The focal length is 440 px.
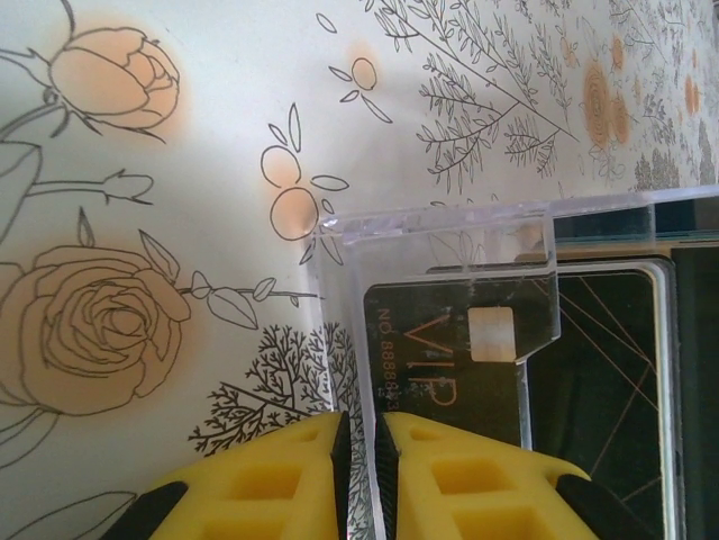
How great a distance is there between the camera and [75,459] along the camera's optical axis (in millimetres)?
66

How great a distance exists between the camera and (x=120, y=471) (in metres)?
0.070

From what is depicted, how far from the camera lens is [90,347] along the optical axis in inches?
2.64

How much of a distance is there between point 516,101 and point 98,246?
0.154 m

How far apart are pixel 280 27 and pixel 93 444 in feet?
0.281

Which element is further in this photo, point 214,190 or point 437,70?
point 437,70

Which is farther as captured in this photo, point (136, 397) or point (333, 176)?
point (333, 176)

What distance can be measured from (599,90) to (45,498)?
0.278 meters

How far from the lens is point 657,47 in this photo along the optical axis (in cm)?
33.1

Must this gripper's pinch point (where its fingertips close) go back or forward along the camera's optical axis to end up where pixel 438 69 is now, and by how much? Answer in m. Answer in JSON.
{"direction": "forward", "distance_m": 0.038}

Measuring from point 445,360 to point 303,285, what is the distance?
3.4 centimetres

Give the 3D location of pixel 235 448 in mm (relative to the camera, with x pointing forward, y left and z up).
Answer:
(74, 22, -30)

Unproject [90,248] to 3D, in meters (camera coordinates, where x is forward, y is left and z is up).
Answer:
(0.067, 0.042, 0.003)

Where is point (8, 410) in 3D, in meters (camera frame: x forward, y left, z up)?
(0.060, 0.049, -0.019)

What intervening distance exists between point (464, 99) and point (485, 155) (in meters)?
0.021

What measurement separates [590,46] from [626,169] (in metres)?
0.084

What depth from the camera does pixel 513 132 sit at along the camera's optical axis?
16.5 centimetres

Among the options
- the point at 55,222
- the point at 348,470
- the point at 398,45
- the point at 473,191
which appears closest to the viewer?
the point at 55,222

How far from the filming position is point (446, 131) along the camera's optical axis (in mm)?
134

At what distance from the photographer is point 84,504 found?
2.62 inches

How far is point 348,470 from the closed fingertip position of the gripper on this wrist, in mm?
9

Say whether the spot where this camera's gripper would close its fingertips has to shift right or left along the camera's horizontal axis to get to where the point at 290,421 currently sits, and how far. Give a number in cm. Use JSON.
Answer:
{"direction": "left", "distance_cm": 1.7}

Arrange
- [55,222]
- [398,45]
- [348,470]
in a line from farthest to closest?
[398,45] > [348,470] > [55,222]

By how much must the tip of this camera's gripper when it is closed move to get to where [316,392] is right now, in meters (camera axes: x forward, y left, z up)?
(0.004, 0.012, 0.007)

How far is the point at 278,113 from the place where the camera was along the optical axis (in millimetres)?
91

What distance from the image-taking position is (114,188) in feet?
0.228
